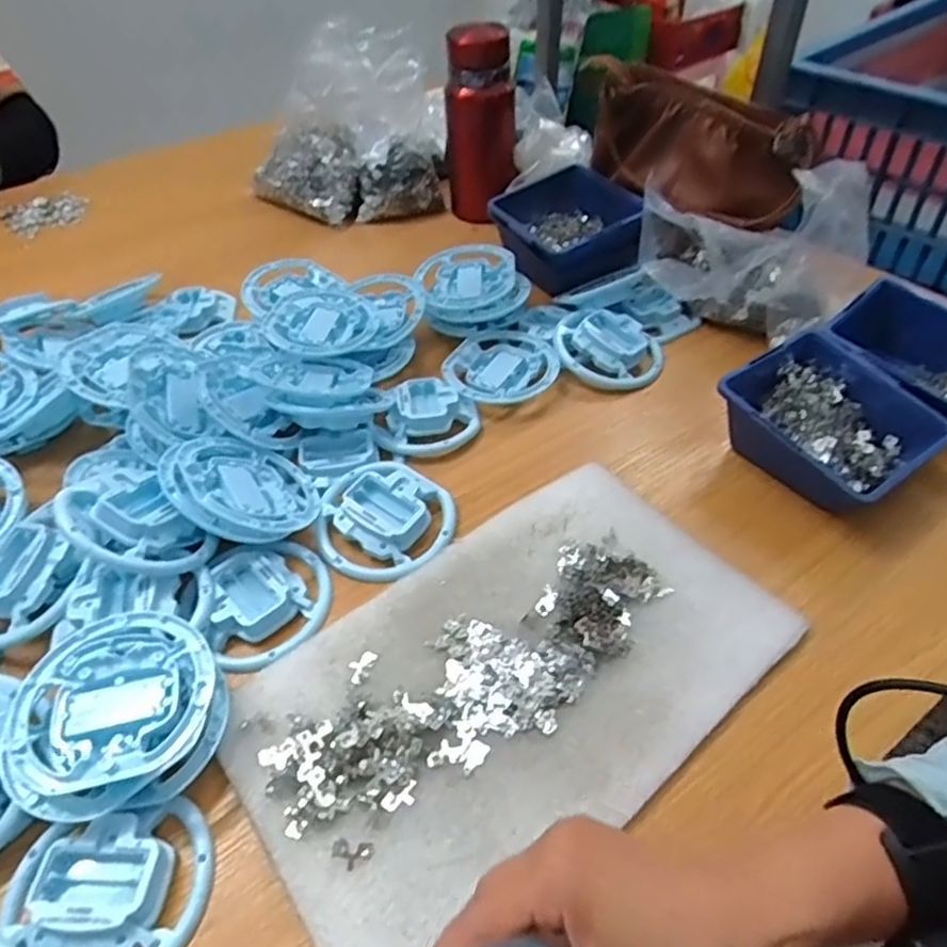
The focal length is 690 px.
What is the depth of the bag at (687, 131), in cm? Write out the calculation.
Opposite edges: (583, 68), (819, 145)
Actual size ≈ 25.1 cm
Size in the image = √((819 − 583)² + (145 − 68)²) = 248 px
Depth = focal length × actual size ÷ size in the image = 690 × 25.1 ÷ 248 = 69.8 cm
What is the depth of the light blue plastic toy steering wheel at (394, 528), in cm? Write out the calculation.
Opposite edges: (314, 525), (456, 525)
Actual size ≈ 10.7 cm
Size in the image = 456 − 314 = 142 px
Depth = focal length × actual size ÷ size in the image = 690 × 10.7 ÷ 142 = 52.0 cm
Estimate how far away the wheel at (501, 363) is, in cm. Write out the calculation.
Opposite edges: (441, 368), (561, 368)
Actual size ≈ 11.3 cm
Size in the image = 561 − 441 = 120 px
Depth = focal length × actual size ÷ size in the image = 690 × 11.3 ÷ 120 = 65.0 cm
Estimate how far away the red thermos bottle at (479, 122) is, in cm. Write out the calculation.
Opposite edges: (476, 22), (484, 223)
Actual size ≈ 23.7 cm
Size in the image = √((484 − 476)² + (223 − 22)²) = 201 px
Depth = focal length × actual size ÷ size in the image = 690 × 23.7 ÷ 201 = 81.4 cm
